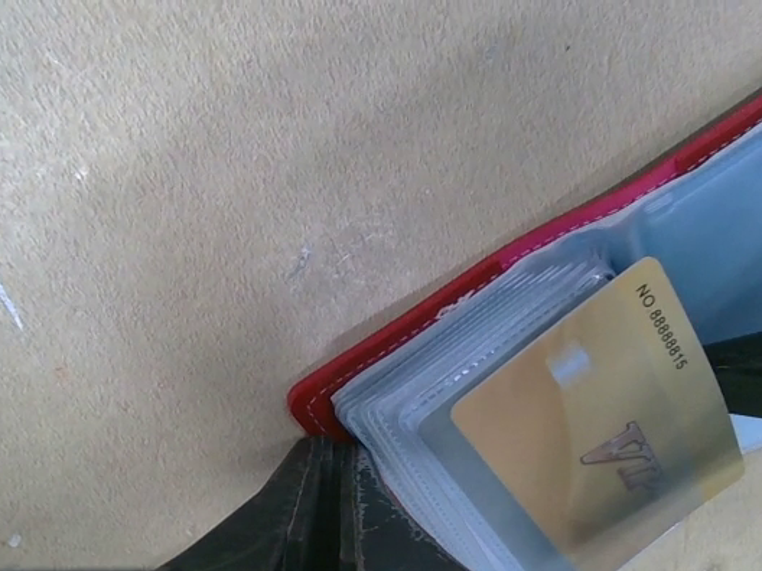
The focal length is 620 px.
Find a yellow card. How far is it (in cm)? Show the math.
Pixel: (596, 421)
Edges: (518, 500), (704, 356)
Size in the image = sqrt((704 - 518)**2 + (500 - 356)**2) = 235 px
Actual size ~ 5.4 cm
Depth = focal length * actual size / size in the image = 620 * 5.4 / 235 = 14.2 cm
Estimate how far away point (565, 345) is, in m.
0.132
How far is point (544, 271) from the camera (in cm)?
13.9
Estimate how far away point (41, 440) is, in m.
0.131
